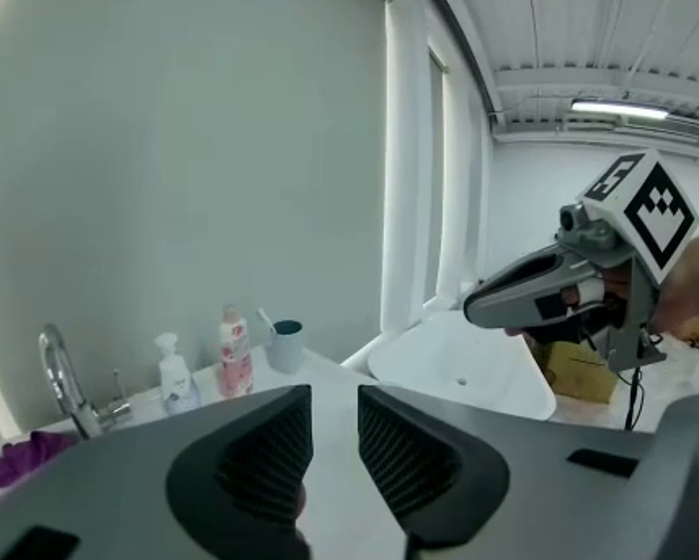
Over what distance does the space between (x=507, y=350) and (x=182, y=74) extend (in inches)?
69.79

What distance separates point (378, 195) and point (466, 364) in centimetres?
116.2

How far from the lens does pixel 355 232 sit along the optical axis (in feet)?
3.581

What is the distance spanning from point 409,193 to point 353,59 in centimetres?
69.7

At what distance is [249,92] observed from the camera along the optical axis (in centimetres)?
54.6

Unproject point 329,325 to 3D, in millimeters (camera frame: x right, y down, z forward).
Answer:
(-89, 202, 1069)

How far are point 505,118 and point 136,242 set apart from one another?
13.878 feet

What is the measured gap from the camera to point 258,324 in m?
0.759

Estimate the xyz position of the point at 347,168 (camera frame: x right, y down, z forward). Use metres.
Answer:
(-0.009, -0.458, 0.955)

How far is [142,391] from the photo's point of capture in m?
0.480

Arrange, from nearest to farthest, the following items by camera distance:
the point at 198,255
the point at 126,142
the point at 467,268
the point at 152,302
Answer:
the point at 126,142
the point at 152,302
the point at 198,255
the point at 467,268

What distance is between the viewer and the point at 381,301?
1.437 m

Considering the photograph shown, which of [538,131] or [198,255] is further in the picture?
[538,131]

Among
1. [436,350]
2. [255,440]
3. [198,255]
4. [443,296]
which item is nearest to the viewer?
[255,440]

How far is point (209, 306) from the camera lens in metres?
0.611

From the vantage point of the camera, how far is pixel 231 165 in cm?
57.2

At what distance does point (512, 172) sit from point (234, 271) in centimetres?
415.9

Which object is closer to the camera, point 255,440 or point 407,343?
point 255,440

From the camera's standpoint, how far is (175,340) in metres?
0.375

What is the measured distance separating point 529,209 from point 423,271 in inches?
122.60

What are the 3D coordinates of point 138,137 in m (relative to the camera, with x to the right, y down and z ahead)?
(-0.451, -0.298, 0.376)

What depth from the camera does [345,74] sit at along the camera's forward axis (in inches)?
32.21

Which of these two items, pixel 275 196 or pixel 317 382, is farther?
pixel 275 196
